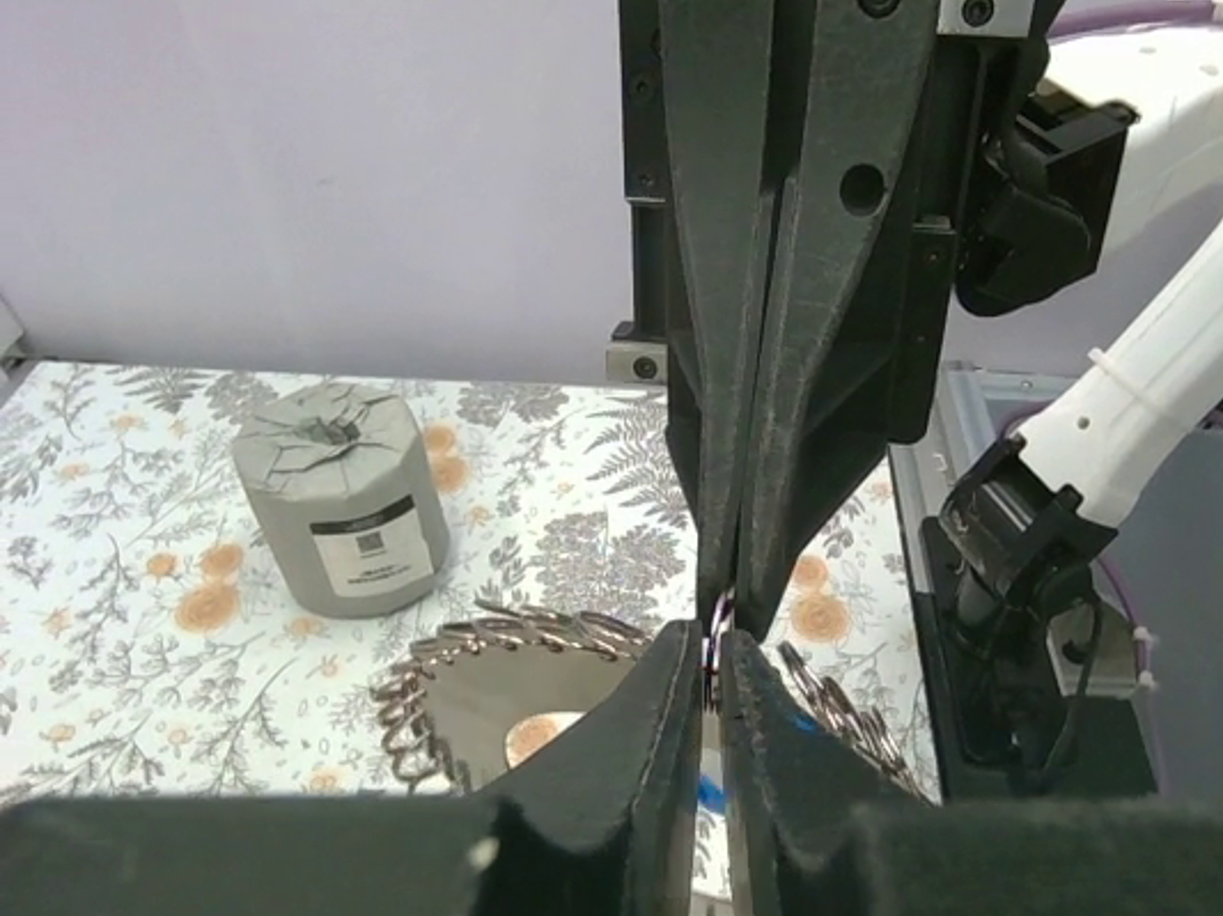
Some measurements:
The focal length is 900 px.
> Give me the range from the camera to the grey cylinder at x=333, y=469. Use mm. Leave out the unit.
521
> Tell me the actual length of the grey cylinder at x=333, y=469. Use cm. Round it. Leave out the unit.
15
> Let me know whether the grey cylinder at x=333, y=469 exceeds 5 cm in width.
yep
